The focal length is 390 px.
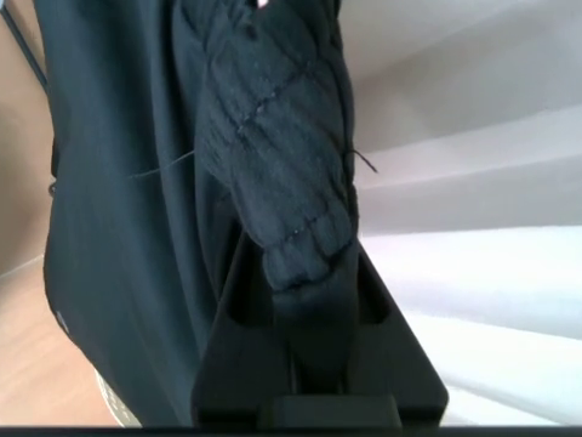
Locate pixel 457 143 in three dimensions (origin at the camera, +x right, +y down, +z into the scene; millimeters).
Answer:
(251, -113, 611)

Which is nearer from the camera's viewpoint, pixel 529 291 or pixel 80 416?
pixel 529 291

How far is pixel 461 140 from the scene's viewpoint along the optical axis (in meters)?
0.604

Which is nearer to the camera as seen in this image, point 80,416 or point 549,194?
point 549,194

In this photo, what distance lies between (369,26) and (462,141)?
0.234 metres

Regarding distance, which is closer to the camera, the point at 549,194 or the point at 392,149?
the point at 549,194

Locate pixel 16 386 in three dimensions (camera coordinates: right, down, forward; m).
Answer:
(-0.682, 0.418, 0.906)

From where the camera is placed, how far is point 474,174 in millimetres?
615

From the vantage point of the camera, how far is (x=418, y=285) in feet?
2.801

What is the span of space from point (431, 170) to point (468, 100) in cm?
14.1

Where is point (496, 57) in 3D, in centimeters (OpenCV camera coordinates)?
(26.0, -20.5, 51.2)

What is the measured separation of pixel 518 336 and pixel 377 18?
0.592m

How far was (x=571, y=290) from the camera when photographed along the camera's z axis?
1.928ft

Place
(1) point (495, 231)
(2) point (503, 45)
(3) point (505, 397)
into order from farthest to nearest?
1. (3) point (505, 397)
2. (1) point (495, 231)
3. (2) point (503, 45)

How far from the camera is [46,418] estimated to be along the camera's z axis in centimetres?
94.4

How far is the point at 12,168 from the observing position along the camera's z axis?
3.039ft

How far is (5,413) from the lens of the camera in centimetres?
89.1

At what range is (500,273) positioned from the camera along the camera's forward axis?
2.211 feet

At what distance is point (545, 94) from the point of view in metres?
0.487

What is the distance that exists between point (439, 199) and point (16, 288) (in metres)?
0.989

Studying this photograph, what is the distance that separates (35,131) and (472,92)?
1005 mm

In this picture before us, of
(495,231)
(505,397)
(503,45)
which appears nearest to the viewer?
(503,45)

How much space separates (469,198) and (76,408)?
106.6 cm
